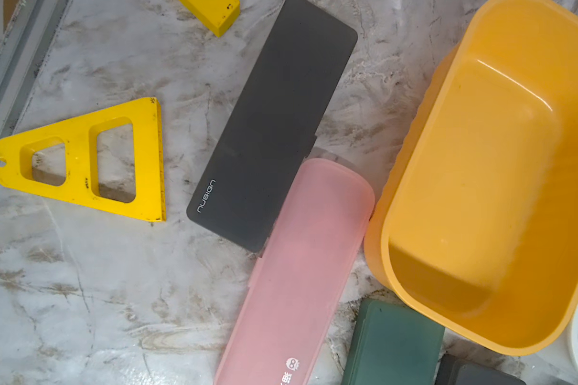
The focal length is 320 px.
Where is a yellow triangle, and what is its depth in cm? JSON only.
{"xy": [75, 133], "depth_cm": 25.5}
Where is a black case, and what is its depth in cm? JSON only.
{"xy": [266, 141], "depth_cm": 26.2}
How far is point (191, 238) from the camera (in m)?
0.279
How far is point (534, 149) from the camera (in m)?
0.310
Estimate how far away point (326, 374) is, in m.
0.289
